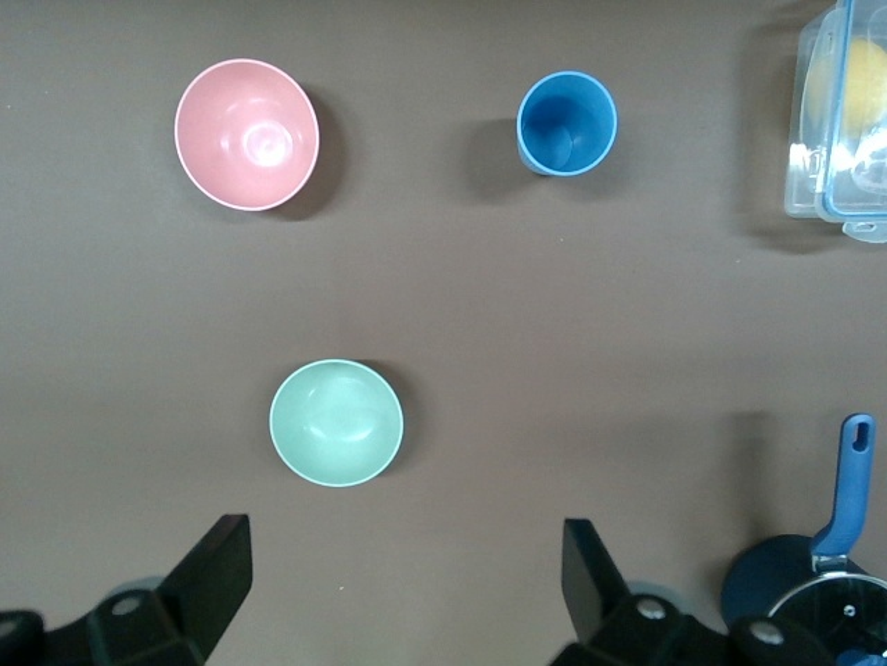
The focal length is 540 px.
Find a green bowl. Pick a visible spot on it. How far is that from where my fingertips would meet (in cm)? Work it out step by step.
Where the fingertips would meet: at (411, 530), depth ≈ 16.4 cm
Green bowl: at (337, 415), depth ≈ 59.1 cm
Forward = object depth - fingertip depth = 59.1 - 16.4 = 42.7 cm
Right of the fingertips ≈ -11.0 cm
Down from the fingertips ≈ 2.9 cm
Distance = √(forward² + right² + down²) = √(42.7² + (-11.0)² + 2.9²) = 44.2 cm
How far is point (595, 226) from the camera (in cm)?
55.9
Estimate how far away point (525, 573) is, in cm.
62.8
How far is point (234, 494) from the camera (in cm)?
61.4
